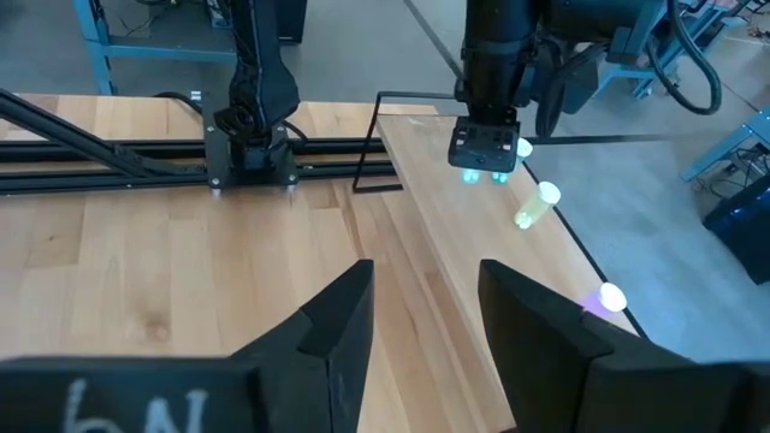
Query: Would you say the small bottle at <542, 202> is left or right of the gripper? Tell me briefly.
Result: Right, no doubt.
Query: Tool tip moves 50 cm along its heading. Still short of the small bottle at <542, 202> afterwards?
Result: no
